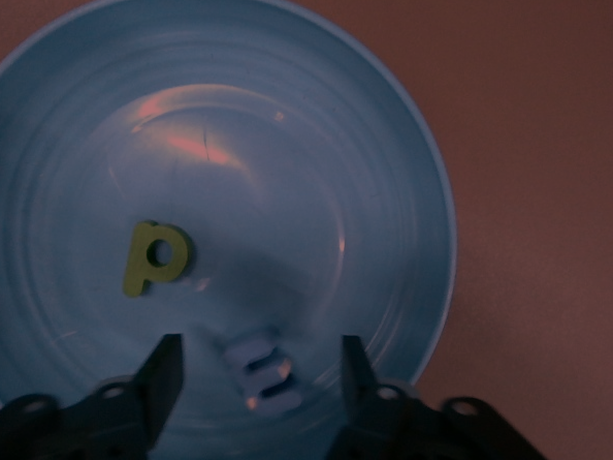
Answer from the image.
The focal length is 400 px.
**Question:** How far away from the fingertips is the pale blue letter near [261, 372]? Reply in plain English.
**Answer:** Distance from the fingertips to the pale blue letter near [261, 372]: 8 mm.

